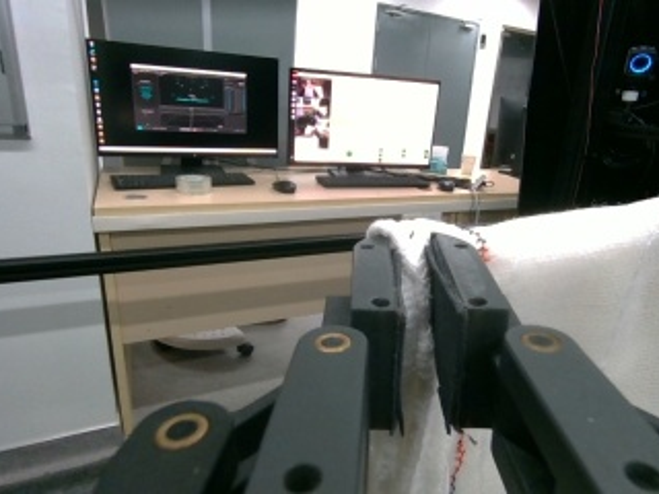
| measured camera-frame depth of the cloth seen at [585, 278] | 0.13 m |
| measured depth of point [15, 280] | 0.89 m |
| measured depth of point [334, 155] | 1.77 m |
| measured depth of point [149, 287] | 1.33 m |
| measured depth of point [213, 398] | 1.63 m |
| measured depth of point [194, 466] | 0.05 m |
